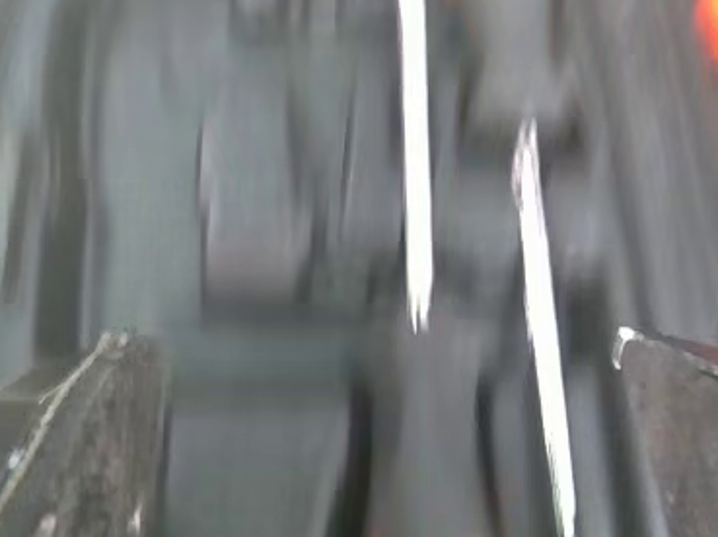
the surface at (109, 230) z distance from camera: 0.17 meters
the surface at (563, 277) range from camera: 0.15 meters
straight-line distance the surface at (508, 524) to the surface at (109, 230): 0.10 meters
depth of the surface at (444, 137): 0.17 meters
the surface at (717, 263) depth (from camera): 0.15 meters
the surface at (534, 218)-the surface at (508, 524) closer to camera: the surface at (508, 524)
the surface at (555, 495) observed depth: 0.14 meters
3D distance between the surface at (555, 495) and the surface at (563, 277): 0.04 meters
